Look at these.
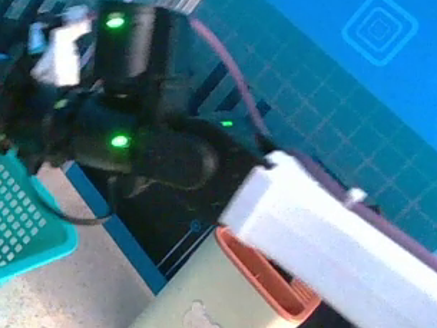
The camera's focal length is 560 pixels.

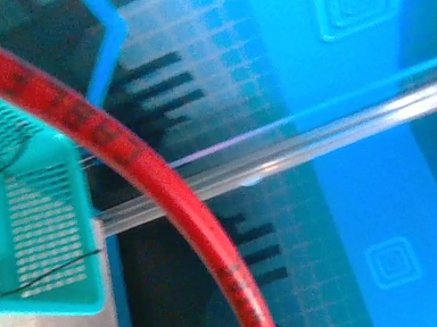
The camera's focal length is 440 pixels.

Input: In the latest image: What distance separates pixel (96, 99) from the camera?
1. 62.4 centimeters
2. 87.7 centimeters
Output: 1. 62.4 centimeters
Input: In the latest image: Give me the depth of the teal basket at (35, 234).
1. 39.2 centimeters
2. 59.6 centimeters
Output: 2. 59.6 centimeters
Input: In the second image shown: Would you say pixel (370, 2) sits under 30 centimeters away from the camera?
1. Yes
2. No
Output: 2. No
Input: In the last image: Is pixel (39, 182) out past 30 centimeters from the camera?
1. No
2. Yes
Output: 2. Yes
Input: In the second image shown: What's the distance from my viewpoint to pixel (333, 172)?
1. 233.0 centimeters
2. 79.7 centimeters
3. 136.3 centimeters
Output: 2. 79.7 centimeters
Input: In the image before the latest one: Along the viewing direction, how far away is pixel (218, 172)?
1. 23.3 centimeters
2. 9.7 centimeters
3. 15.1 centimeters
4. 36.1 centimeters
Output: 4. 36.1 centimeters
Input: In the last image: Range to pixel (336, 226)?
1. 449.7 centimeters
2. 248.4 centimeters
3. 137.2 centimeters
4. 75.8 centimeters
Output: 4. 75.8 centimeters
